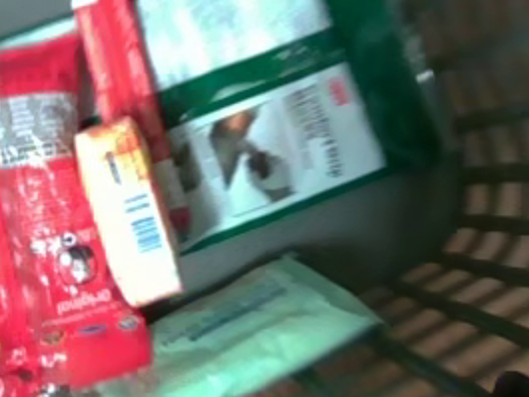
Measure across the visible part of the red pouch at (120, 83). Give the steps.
Real span ≈ 2.8 cm
Edges: (94, 91), (150, 75)
Span in the image = √((150 − 94)² + (91 − 75)²) = 58 px
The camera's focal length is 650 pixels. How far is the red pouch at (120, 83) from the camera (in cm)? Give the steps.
Depth = focal length × real span / span in the image = 650 × 2.8 / 58 = 31.4 cm
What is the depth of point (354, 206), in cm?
34.9
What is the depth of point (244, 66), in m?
0.33
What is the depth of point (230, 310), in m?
0.30
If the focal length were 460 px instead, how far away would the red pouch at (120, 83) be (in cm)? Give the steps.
Depth = focal length × real span / span in the image = 460 × 2.8 / 58 = 22.2 cm
